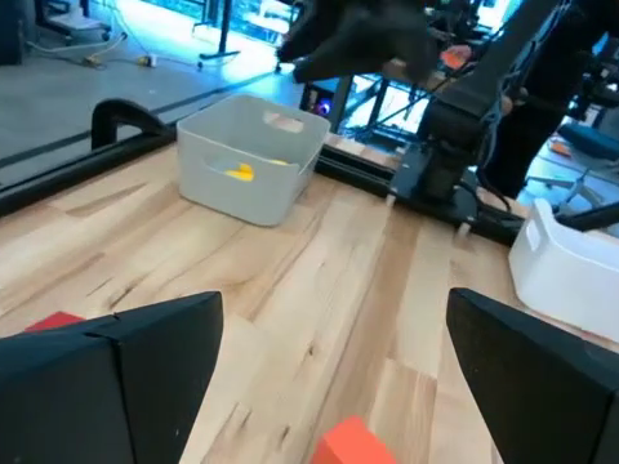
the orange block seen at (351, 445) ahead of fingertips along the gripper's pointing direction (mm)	89
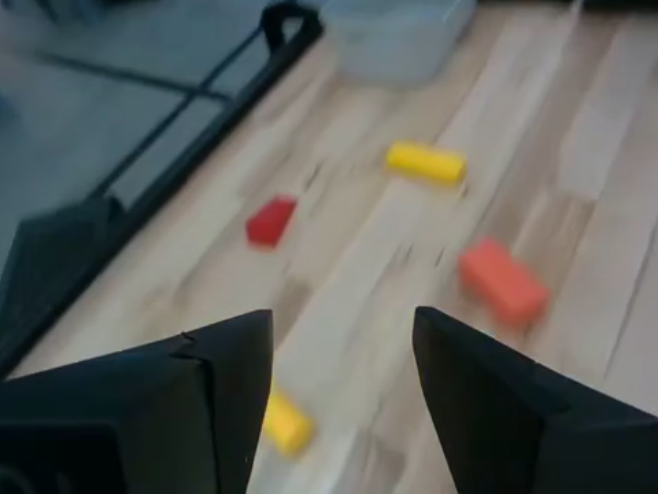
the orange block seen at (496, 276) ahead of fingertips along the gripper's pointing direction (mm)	207
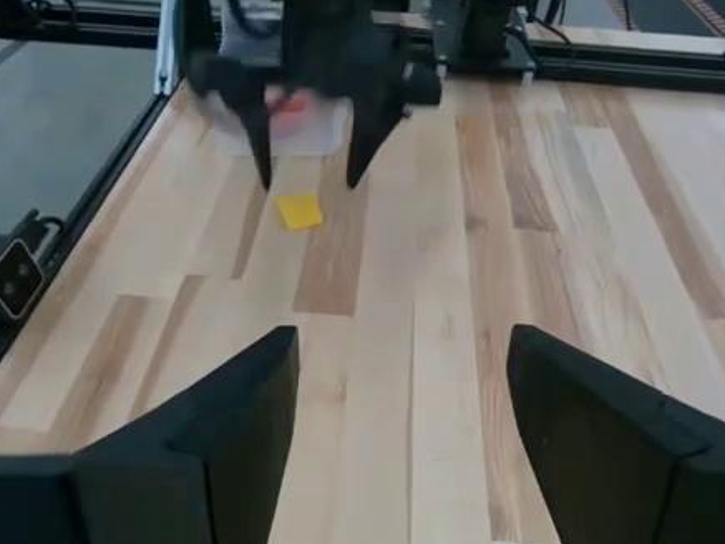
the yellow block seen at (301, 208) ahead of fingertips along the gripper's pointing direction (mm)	364
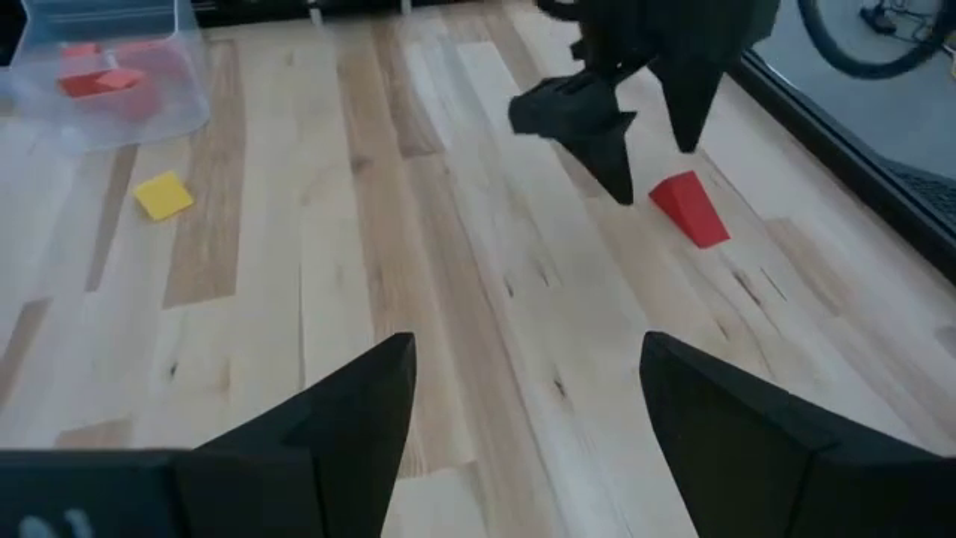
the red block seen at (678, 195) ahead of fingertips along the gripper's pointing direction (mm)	270
